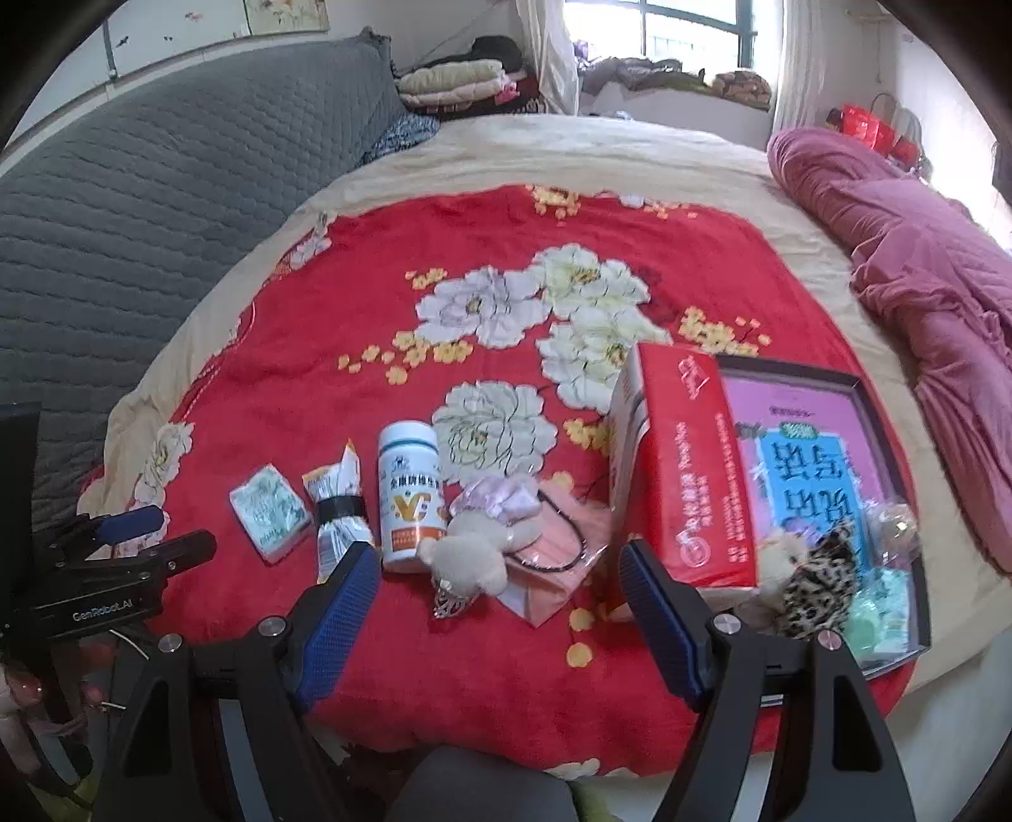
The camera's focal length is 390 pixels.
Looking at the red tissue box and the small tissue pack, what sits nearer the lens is the red tissue box.
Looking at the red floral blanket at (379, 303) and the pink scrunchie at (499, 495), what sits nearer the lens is the pink scrunchie.
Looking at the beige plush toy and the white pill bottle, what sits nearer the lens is the beige plush toy.
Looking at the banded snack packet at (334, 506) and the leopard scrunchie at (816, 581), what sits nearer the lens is the leopard scrunchie.
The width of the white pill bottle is 4.5 cm.
